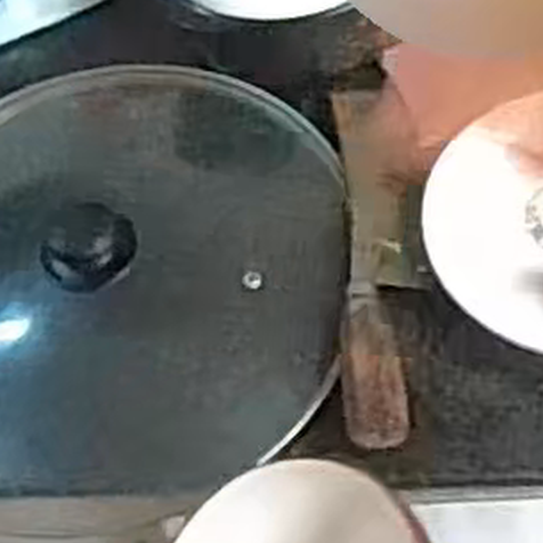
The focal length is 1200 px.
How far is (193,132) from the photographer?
0.84 meters

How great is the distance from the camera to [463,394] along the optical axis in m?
0.71

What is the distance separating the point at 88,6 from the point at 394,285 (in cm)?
36.3

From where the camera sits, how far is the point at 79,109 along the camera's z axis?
86.4 cm

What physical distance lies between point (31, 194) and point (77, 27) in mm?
152

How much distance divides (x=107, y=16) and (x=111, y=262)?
0.27 meters

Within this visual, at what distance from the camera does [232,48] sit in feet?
2.69

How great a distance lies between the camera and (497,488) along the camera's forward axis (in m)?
0.71

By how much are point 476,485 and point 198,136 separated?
0.31 meters

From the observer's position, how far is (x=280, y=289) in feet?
2.50

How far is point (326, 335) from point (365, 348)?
4.3 cm

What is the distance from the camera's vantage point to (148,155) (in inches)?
33.53

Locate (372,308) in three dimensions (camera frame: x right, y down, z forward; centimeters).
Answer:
(6.0, 2.2, 71.1)

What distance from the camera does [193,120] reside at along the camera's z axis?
33.18 inches

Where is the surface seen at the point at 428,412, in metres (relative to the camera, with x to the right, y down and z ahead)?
(0.093, 0.083, 0.717)

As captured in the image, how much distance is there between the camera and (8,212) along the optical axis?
0.86 metres

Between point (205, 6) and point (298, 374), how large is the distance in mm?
259

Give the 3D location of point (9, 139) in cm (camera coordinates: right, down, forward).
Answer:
(-18.3, -9.3, 85.7)
